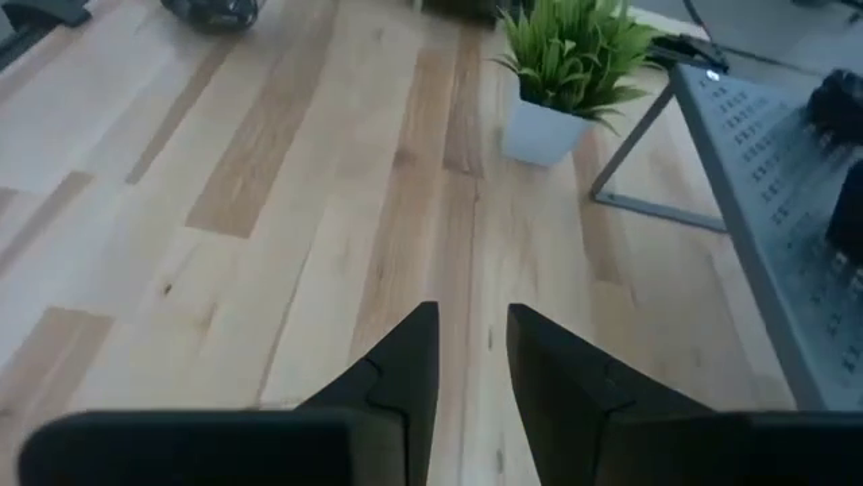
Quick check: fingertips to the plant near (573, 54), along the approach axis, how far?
About 27 cm.
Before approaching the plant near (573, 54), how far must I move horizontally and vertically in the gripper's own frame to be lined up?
Right by 10 cm, up by 8 cm.
